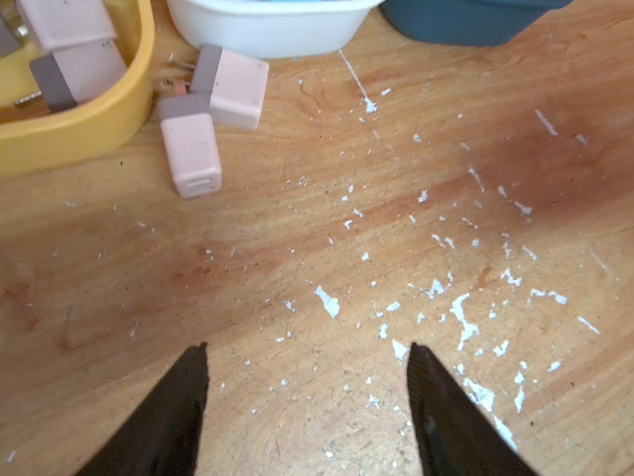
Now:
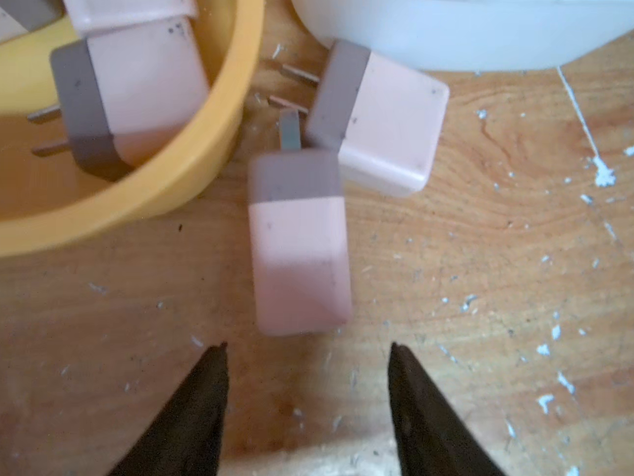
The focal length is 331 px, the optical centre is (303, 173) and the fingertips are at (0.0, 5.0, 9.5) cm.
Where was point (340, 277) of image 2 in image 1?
[211, 148]
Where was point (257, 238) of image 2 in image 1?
[166, 137]
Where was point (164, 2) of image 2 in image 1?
[97, 30]
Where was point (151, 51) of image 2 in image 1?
[92, 57]
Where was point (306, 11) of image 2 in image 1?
[184, 31]
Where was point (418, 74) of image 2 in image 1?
[251, 58]
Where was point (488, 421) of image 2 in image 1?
[318, 238]
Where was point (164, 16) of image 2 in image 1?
[98, 38]
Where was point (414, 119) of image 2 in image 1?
[250, 80]
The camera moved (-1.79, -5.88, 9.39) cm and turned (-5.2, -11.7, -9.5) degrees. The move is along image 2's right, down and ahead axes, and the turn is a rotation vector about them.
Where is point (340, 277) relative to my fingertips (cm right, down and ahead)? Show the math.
Same point in image 1: (211, 148)
Lens distortion: small
Corrected for the turn = (211, 148) rotated by (5.2, 11.7, 9.5) degrees = (288, 110)
Shift in y = 110 - 277 = -167 px
Pixels from centre = 110 - 173 = -63 px
Depth = (focal length * move down - pixels from centre * move ahead) / shift = (331 * (-5.88) - (-63) * 9.39) / (-167) = (-1946.28 - (-591.57)) / (-167) = -1354.71 / (-167) = 8.1 cm
Right of the camera: about 0.9 cm
Down from the camera: about 2.4 cm
Offset = (right, down, depth) - fingertips = (0.9, 2.4, 8.1) - (0.0, 5.0, 9.5) = (0.9, -2.6, -1.4) cm
Would closing now pinch that exact spot? no
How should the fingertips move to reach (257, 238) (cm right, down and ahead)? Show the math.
Same point in image 1: (166, 137)
Lens distortion: small
Corrected for the turn = (166, 137) rotated by (5.2, 11.7, 9.5) degrees = (248, 93)
Shift in y = 93 - 238 = -145 px
Pixels from centre = 93 - 173 = -80 px
Depth = (focal length * move down - pixels from centre * move ahead) / shift = (331 * (-5.88) - (-80) * 9.39) / (-145) = (-1946.28 - (-751.2)) / (-145) = -1195.08 / (-145) = 8.2 cm
Right of the camera = (x - centre x) * depth / focal length = (257 - 303) * 8.2 / 331 = -1.1 cm
Down from the camera = (y - centre y) * depth / focal length = (238 - 173) * 8.2 / 331 = 1.6 cm
Offset = (right, down, depth) - fingertips = (-1.1, 1.6, 8.2) - (0.0, 5.0, 9.5) = (-1.1, -3.4, -1.3) cm
Would closing now pinch that exact spot? no
